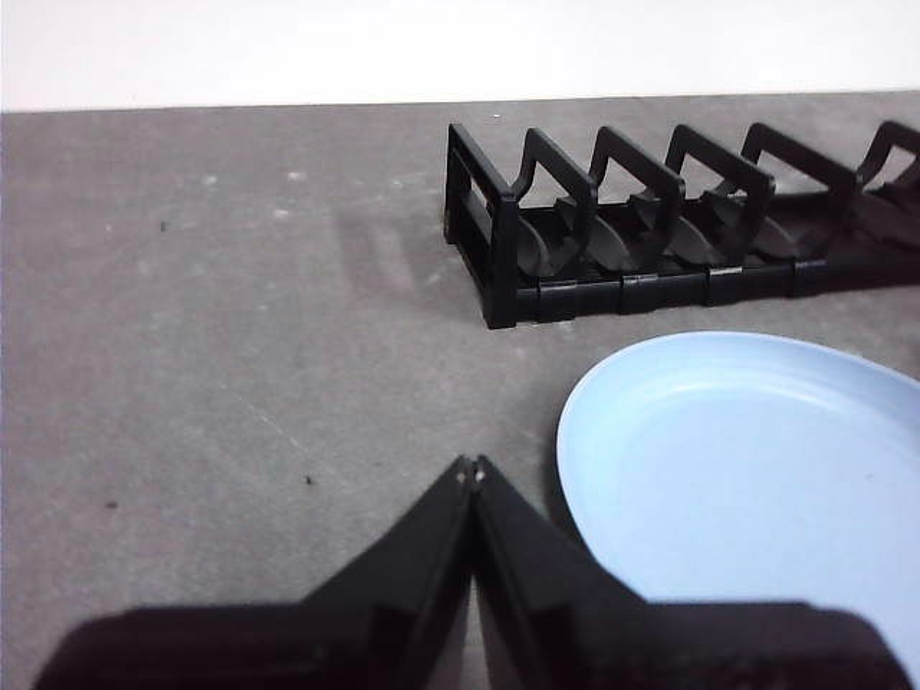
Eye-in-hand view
**Question:** What forward distance along the gripper's axis separates the fingertips from the plate seen at (739, 466)? Tell me briefly.
**Answer:** Still 134 mm.

**Question:** Sideways adjustment for the plate seen at (739, 466)? Tell me briefly.
**Answer:** Approximately 117 mm right.

